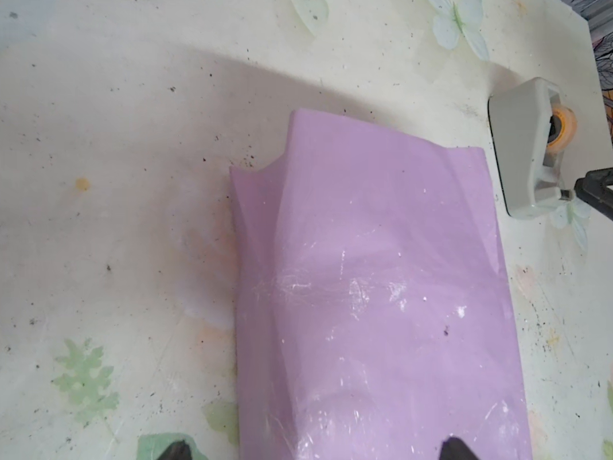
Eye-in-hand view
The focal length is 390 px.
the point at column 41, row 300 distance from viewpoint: 17.0 centimeters
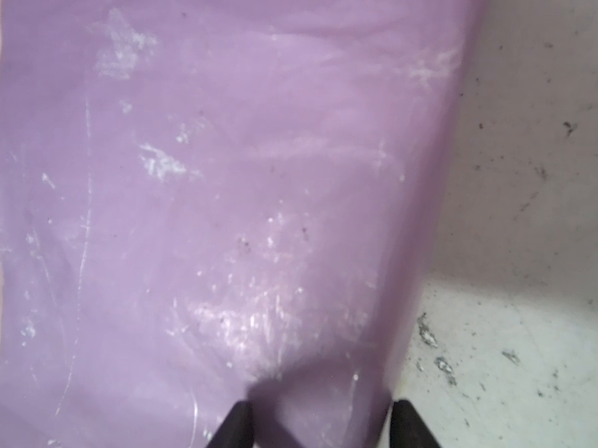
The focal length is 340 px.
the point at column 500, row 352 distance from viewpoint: 13.5 centimeters
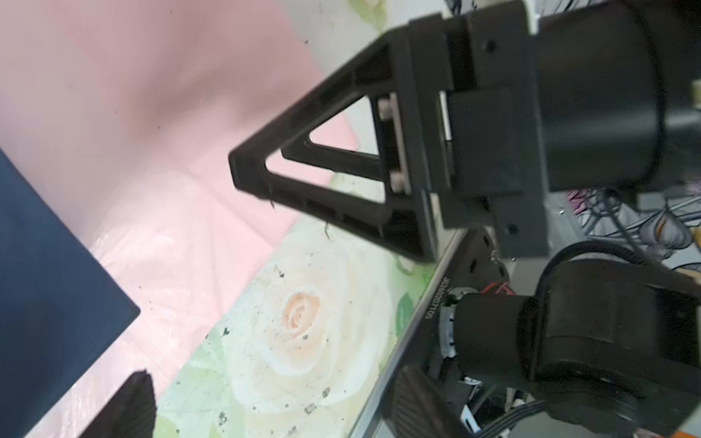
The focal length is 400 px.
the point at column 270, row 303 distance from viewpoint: 24.6 centimeters
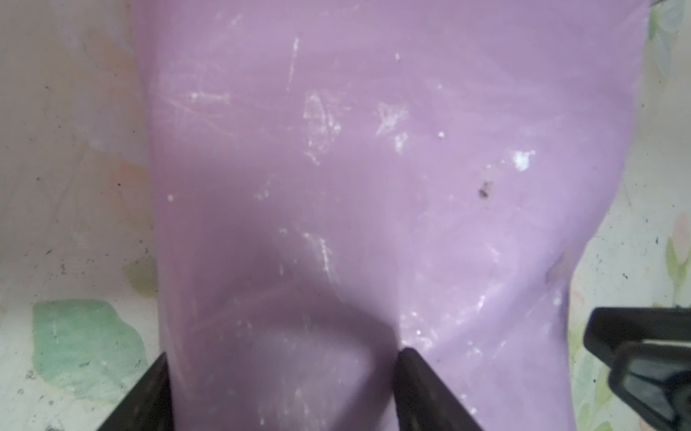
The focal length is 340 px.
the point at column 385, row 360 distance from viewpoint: 9.4 centimeters
